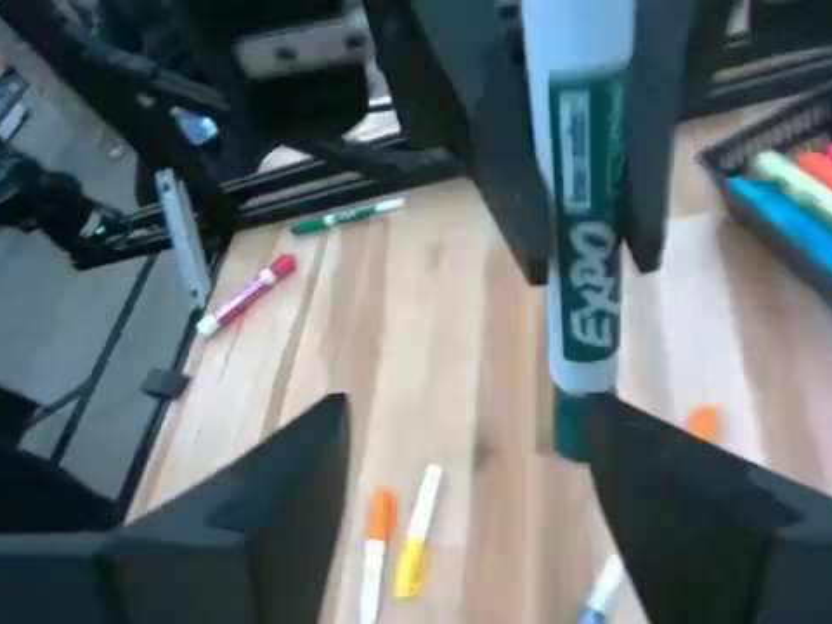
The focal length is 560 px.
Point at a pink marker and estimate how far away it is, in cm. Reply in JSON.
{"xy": [281, 267], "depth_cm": 57.7}
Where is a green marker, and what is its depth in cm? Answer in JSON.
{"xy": [359, 214], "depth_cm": 58.1}
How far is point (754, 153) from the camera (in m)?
0.389
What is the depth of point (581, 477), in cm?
35.1
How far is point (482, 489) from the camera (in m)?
0.372
